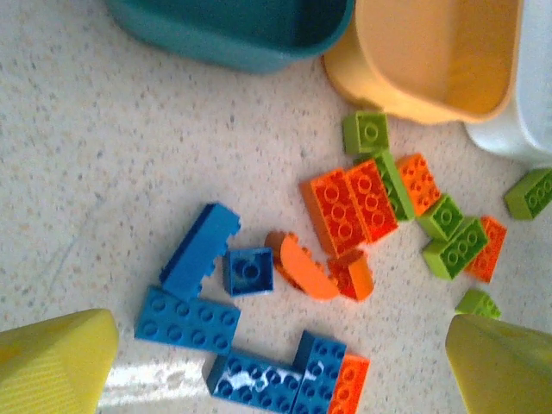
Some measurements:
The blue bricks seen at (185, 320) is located 147 mm from the end effector's fingertips.
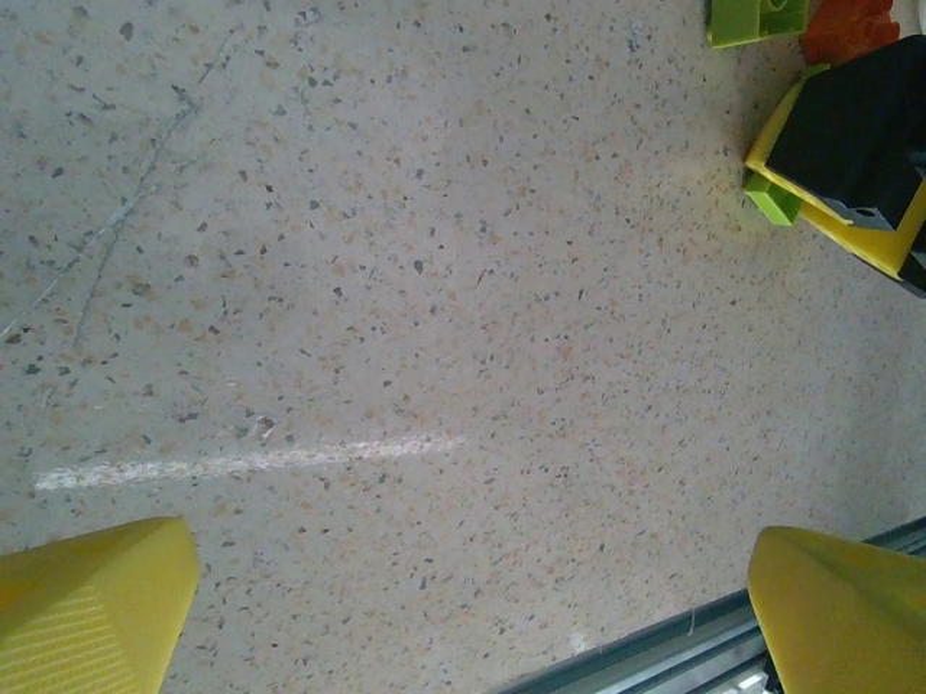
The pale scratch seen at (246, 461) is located 101 mm from the end effector's fingertips.
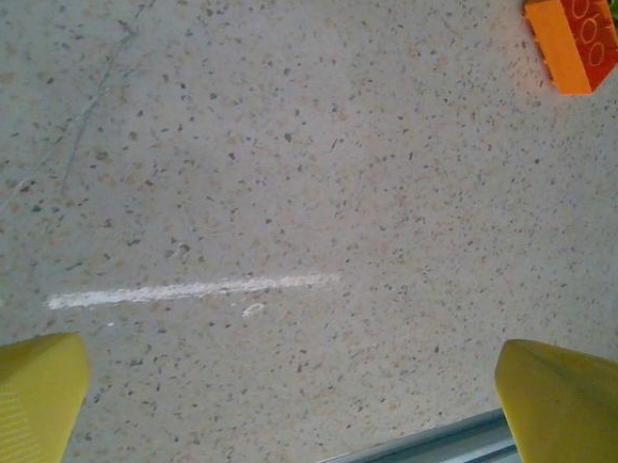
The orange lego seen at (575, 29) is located 241 mm from the end effector's fingertips.
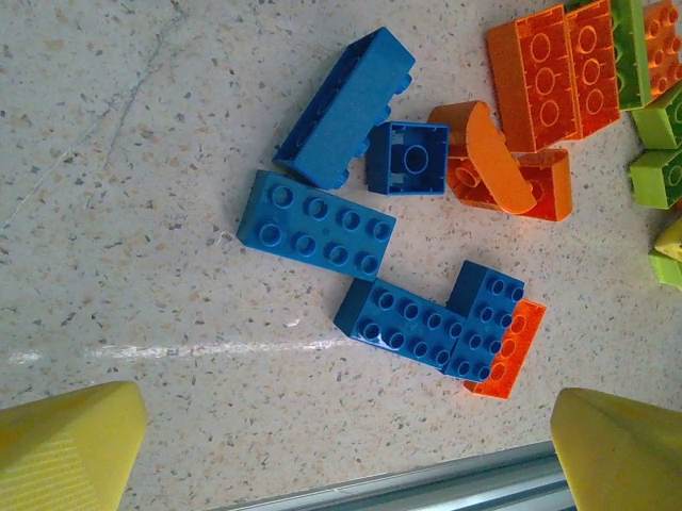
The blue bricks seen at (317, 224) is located 97 mm from the end effector's fingertips.
